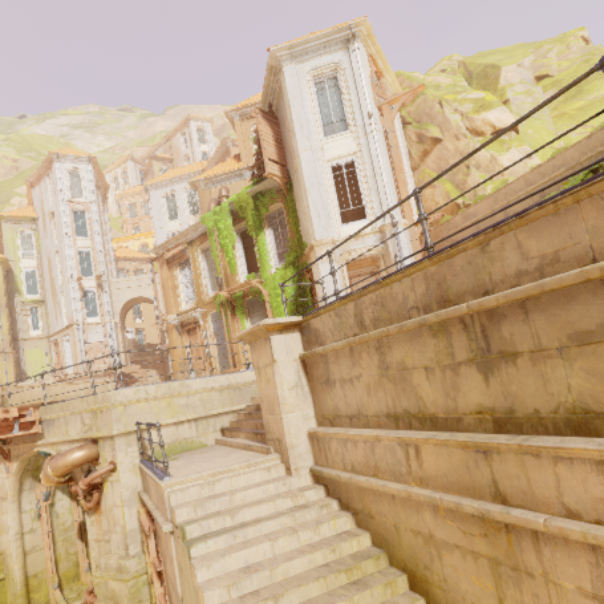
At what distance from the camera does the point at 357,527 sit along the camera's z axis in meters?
6.65

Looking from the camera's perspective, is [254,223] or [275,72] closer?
[275,72]

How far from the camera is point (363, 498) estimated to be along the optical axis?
6.48 m

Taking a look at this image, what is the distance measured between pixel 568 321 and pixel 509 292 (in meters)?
0.56

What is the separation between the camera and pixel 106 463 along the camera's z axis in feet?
32.7

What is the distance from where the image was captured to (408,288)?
566 cm

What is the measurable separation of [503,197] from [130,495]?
14.8 m

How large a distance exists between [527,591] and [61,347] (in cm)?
4133

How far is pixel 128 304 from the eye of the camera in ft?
133

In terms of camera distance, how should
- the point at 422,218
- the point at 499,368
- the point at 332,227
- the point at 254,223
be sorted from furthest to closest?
the point at 254,223
the point at 332,227
the point at 422,218
the point at 499,368

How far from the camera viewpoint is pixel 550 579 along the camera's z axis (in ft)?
13.0

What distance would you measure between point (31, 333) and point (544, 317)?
44.8m

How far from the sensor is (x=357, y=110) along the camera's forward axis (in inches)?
711

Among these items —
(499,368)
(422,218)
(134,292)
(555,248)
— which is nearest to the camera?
(555,248)

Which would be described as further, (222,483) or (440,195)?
(440,195)

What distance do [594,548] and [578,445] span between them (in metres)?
0.88

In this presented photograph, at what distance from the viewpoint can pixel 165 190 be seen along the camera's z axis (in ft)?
137

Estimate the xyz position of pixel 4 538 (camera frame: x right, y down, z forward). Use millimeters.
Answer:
(-9470, 7513, 12199)

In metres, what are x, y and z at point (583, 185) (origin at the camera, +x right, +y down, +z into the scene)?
(2.33, -0.95, 3.85)

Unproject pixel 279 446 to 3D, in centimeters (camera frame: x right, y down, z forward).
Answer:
(-46, 281, 800)

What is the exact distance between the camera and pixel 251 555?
229 inches

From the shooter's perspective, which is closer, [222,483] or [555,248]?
[555,248]

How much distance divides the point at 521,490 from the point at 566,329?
161 cm
